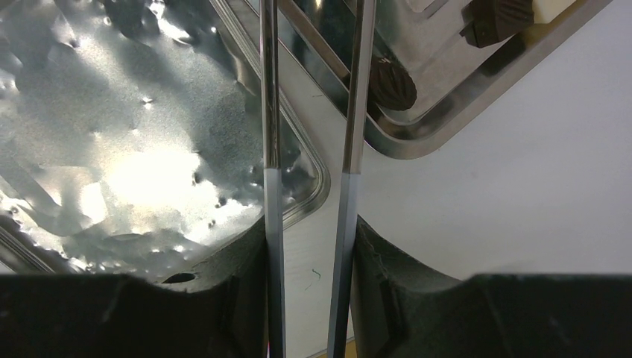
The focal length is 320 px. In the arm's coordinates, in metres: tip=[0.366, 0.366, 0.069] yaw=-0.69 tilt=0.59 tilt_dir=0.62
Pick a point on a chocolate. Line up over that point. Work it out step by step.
Chocolate: pixel (391, 85)
Going straight down, the gripper lands at: (296, 180)
Offset right in the image ≈ 0.052 m
Offset up in the image ≈ 0.057 m
Image right, in the arm's axes = (cos(yaw), sin(yaw)) = (cos(-0.69), sin(-0.69)) = (0.771, -0.637)
Image up, in the arm's axes = (-sin(yaw), cos(yaw)) = (0.637, 0.771)
Move = offset right × image right + offset up × image up = 0.052 × (0.771, -0.637) + 0.057 × (0.637, 0.771) = (0.076, 0.011) m
Goal = tip + move = (0.366, 0.366) + (0.076, 0.011) = (0.442, 0.377) m
Length of the move = √(0.076² + 0.011²) = 0.077 m
Lined up before the move (within 0.02 m)? 0.077 ≥ 0.02, so no
